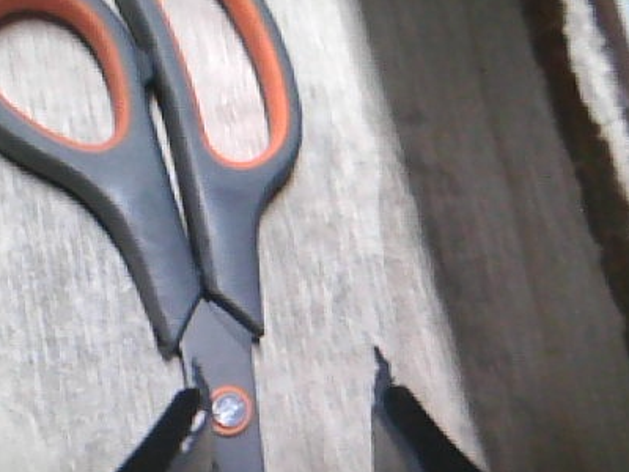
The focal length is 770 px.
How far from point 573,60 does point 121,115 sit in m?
0.099

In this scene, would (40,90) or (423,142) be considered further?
(423,142)

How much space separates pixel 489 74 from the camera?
9.29 inches

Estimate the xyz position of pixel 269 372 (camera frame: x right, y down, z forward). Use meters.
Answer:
(-0.011, 0.032, 0.181)

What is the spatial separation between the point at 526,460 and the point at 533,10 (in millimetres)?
118

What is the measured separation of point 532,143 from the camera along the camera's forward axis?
23.4cm

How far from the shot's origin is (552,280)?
0.726ft

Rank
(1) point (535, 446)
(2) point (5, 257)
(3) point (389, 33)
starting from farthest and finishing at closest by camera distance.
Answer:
1. (3) point (389, 33)
2. (1) point (535, 446)
3. (2) point (5, 257)

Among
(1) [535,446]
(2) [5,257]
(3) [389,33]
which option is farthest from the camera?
(3) [389,33]

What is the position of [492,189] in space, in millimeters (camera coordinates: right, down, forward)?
(52, -13, 223)

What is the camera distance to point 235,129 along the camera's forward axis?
0.640 ft

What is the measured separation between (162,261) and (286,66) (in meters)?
0.061

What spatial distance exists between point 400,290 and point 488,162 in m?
0.052

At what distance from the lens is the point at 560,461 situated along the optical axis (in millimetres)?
204

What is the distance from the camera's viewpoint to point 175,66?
184mm

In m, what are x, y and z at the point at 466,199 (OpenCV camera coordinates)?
(0.043, -0.010, 0.218)

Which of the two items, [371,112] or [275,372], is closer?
[275,372]

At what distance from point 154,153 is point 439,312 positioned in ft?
0.277

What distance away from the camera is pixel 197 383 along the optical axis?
0.549 feet

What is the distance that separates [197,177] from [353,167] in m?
0.048

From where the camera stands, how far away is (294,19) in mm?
214

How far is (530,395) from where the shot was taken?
0.678ft

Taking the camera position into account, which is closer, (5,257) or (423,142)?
(5,257)
